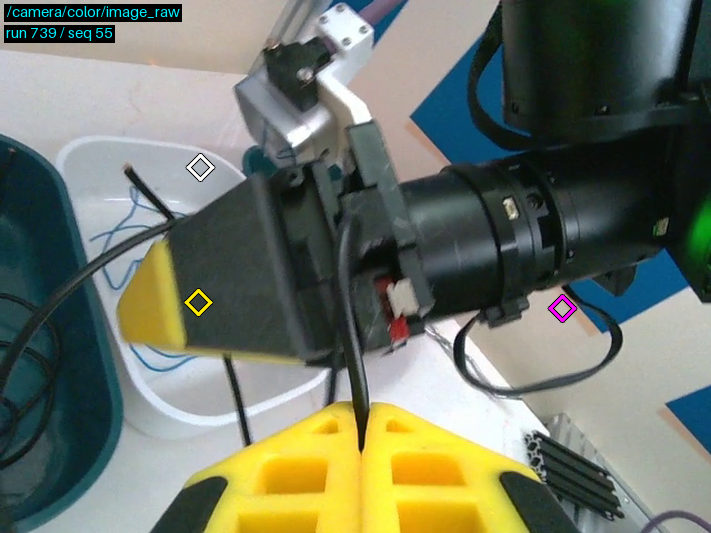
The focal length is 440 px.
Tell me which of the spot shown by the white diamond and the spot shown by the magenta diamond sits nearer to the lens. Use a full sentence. From the camera's viewpoint, the closer of the spot shown by the white diamond and the spot shown by the magenta diamond is the spot shown by the white diamond.
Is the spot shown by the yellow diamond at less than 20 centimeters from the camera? yes
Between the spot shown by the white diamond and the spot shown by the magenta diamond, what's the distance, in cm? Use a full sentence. The actual distance between the spot shown by the white diamond and the spot shown by the magenta diamond is close to 51.5 centimeters.
